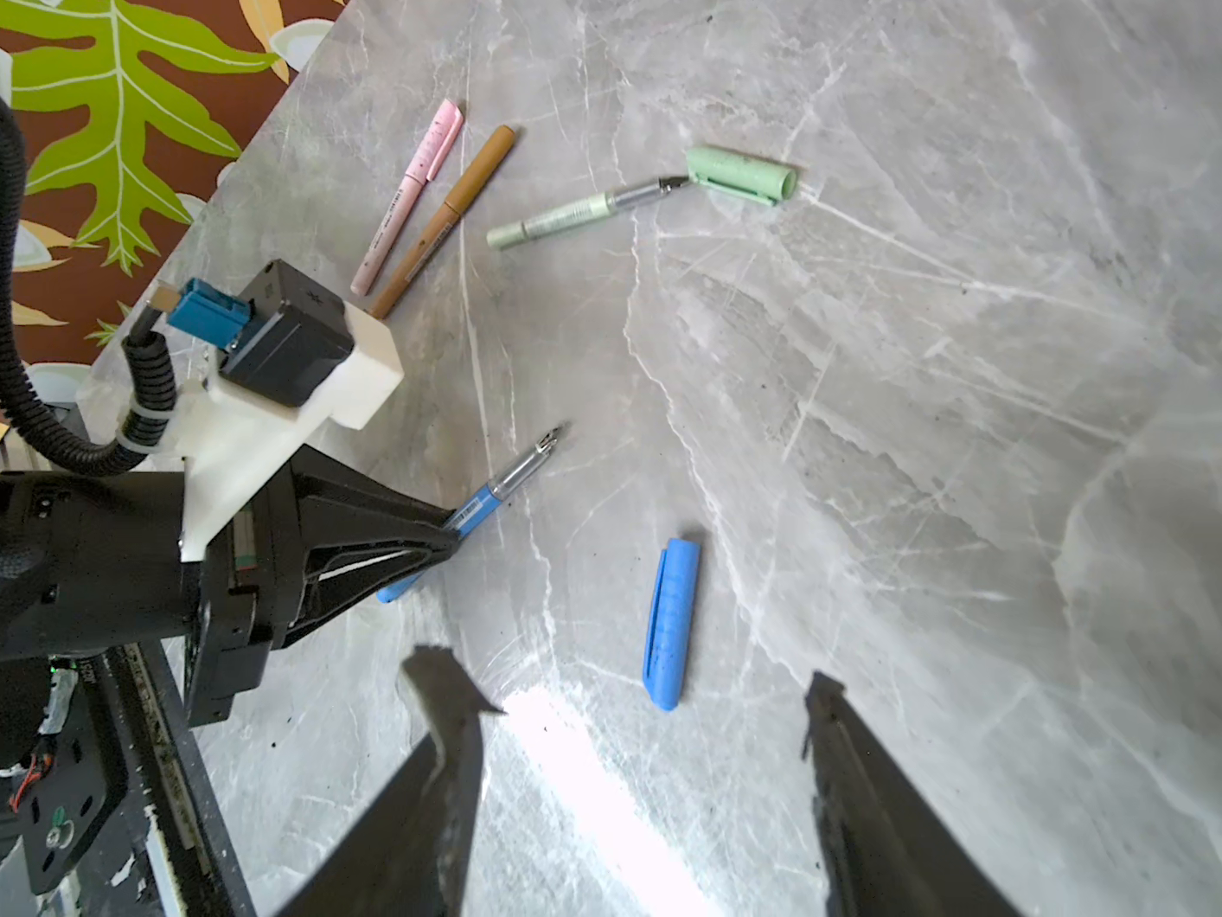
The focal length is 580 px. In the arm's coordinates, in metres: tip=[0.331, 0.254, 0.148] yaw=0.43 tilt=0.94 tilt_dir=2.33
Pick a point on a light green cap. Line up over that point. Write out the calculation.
Light green cap: pixel (758, 179)
Where the gripper would land: (791, 690)
Offset right in the image ~ 0.009 m (as if seen from straight overhead; perspective puts the point's pixel left of the landing spot)
Offset up in the image ~ 0.203 m
Image right, in the arm's axes = (cos(yaw), sin(yaw)) = (cos(0.43), sin(0.43)) = (0.909, 0.417)
Image up, in the arm's axes = (-sin(yaw), cos(yaw)) = (-0.417, 0.909)
Move = offset right * image right + offset up * image up = 0.009 * (0.909, 0.417) + 0.203 * (-0.417, 0.909) = (-0.076, 0.188) m
Goal = tip + move = (0.331, 0.254) + (-0.076, 0.188) = (0.255, 0.442) m
Length of the move = sqrt((-0.076)**2 + 0.188**2) = 0.203 m
Lined up before the move (within 0.02 m)? 0.203 >= 0.02, so no
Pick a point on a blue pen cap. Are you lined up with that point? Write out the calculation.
Blue pen cap: pixel (678, 561)
Where the gripper would land: (791, 690)
Offset right in the image ~ -0.037 m
Offset up in the image ~ 0.043 m
Image right, in the arm's axes = (cos(yaw), sin(yaw)) = (cos(0.43), sin(0.43)) = (0.909, 0.417)
Image up, in the arm's axes = (-sin(yaw), cos(yaw)) = (-0.417, 0.909)
Move = offset right * image right + offset up * image up = -0.037 * (0.909, 0.417) + 0.043 * (-0.417, 0.909) = (-0.052, 0.024) m
Goal = tip + move = (0.331, 0.254) + (-0.052, 0.024) = (0.279, 0.278) m
Length of the move = sqrt((-0.052)**2 + 0.024**2) = 0.057 m
Lined up (within 0.02 m)? 0.057 >= 0.02, so no
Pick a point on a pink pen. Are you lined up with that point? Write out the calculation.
Pink pen: pixel (447, 122)
Where the gripper would land: (791, 690)
Offset right in the image ~ -0.189 m
Offset up in the image ~ 0.321 m
Image right, in the arm's axes = (cos(yaw), sin(yaw)) = (cos(0.43), sin(0.43)) = (0.909, 0.417)
Image up, in the arm's axes = (-sin(yaw), cos(yaw)) = (-0.417, 0.909)
Move = offset right * image right + offset up * image up = -0.189 * (0.909, 0.417) + 0.321 * (-0.417, 0.909) = (-0.306, 0.213) m
Goal = tip + move = (0.331, 0.254) + (-0.306, 0.213) = (0.025, 0.467) m
Length of the move = sqrt((-0.306)**2 + 0.213**2) = 0.373 m
Lined up (within 0.02 m)? 0.373 >= 0.02, so no
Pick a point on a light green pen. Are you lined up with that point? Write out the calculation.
Light green pen: pixel (580, 212)
Where the gripper would land: (791, 690)
Offset right in the image ~ -0.088 m
Offset up in the image ~ 0.222 m
Image right, in the arm's axes = (cos(yaw), sin(yaw)) = (cos(0.43), sin(0.43)) = (0.909, 0.417)
Image up, in the arm's axes = (-sin(yaw), cos(yaw)) = (-0.417, 0.909)
Move = offset right * image right + offset up * image up = -0.088 * (0.909, 0.417) + 0.222 * (-0.417, 0.909) = (-0.173, 0.165) m
Goal = tip + move = (0.331, 0.254) + (-0.173, 0.165) = (0.158, 0.419) m
Length of the move = sqrt((-0.173)**2 + 0.165**2) = 0.239 m
Lined up (within 0.02 m)? 0.239 >= 0.02, so no
